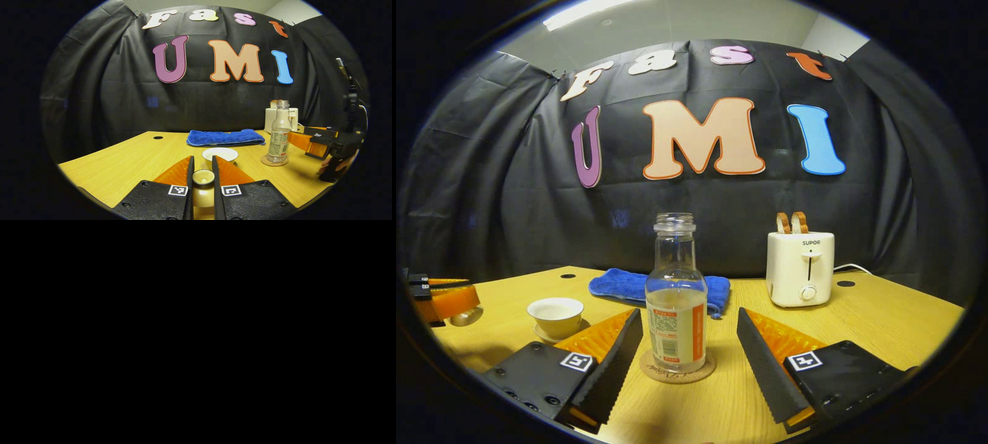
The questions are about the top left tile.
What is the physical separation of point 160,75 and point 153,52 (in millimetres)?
212

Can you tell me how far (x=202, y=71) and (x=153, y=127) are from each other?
503mm

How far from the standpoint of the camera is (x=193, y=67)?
2.041 ft

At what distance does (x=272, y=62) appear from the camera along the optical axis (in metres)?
0.574

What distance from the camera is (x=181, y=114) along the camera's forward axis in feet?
2.188

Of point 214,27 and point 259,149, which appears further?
point 214,27

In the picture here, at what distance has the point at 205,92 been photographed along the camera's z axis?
0.637 metres

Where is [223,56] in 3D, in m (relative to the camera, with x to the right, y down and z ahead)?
(0.163, -0.361, 0.579)

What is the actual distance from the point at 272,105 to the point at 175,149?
577 mm

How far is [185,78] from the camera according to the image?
635 mm

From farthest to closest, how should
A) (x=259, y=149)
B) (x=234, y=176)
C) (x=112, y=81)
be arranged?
1. (x=112, y=81)
2. (x=259, y=149)
3. (x=234, y=176)

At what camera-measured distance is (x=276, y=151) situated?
222 mm

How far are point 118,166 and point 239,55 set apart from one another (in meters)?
0.829

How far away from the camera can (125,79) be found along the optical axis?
61.5 centimetres

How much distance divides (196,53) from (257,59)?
1.310 ft

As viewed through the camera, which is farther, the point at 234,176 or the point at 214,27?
the point at 214,27

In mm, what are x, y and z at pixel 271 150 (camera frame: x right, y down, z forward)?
(206, 130, 237)

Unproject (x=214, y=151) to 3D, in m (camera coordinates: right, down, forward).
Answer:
(0.048, 0.127, 0.276)

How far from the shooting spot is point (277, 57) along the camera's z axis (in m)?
0.548

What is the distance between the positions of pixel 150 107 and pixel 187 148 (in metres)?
0.402

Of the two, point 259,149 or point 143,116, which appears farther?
point 143,116

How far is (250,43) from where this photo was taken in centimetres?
57.7

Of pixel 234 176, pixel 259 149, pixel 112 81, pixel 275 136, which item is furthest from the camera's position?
pixel 112 81
